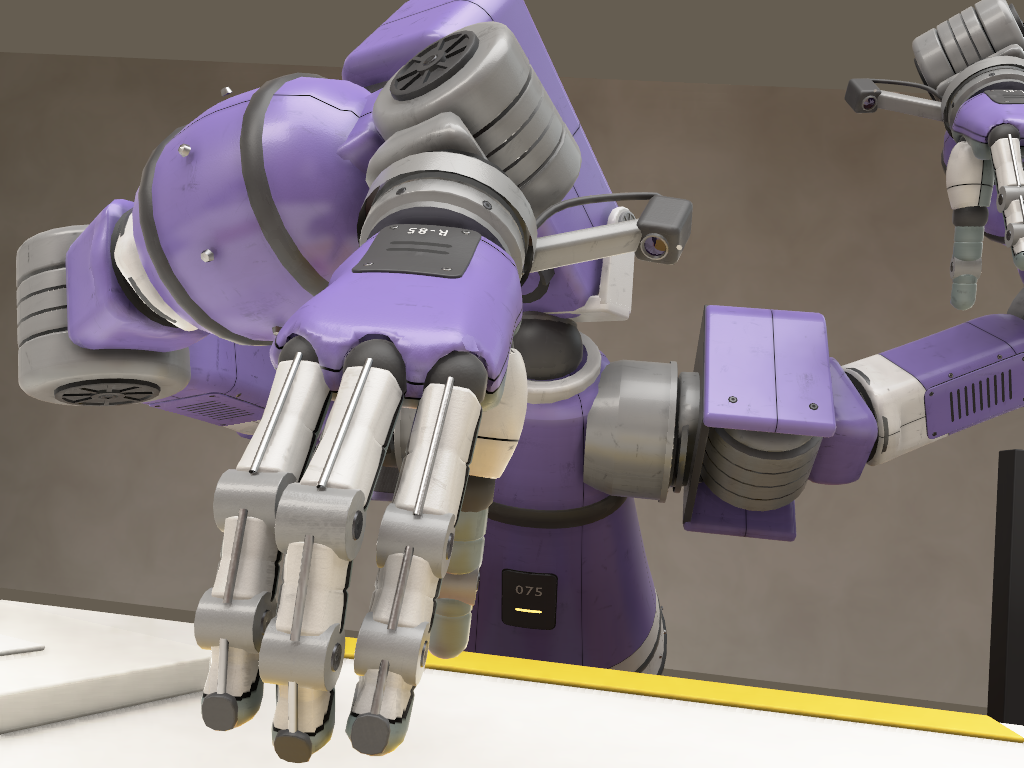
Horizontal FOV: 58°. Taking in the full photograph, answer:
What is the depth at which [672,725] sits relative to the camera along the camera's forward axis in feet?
1.673

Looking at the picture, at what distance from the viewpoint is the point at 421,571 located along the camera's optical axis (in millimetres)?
216

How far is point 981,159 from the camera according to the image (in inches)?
23.20

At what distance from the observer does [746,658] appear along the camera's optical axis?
4.535m

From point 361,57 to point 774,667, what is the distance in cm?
439.2

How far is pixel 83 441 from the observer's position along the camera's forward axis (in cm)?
505.0

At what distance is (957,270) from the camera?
0.635 metres

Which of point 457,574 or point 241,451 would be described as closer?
point 457,574

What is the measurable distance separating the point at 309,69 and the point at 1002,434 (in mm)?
4067

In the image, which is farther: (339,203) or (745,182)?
(745,182)

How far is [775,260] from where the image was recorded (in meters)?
4.736

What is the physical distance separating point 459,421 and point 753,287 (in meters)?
4.694

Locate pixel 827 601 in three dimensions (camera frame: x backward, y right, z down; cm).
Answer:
(-452.2, 153.1, 105.6)

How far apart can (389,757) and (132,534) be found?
5002 mm

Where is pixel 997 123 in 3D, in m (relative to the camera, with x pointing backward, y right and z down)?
(-0.567, 0.296, -0.159)

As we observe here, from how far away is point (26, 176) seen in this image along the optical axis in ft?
17.282

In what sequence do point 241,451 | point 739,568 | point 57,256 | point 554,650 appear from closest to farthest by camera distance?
point 57,256 → point 554,650 → point 739,568 → point 241,451

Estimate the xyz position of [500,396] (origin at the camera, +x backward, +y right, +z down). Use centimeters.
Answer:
(-25.9, -0.3, 0.3)

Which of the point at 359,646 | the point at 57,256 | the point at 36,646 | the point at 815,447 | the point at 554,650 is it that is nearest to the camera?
the point at 359,646

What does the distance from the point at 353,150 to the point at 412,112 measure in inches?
1.63

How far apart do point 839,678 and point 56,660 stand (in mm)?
4594

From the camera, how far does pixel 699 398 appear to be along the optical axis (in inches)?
30.38

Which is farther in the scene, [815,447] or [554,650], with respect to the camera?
[554,650]
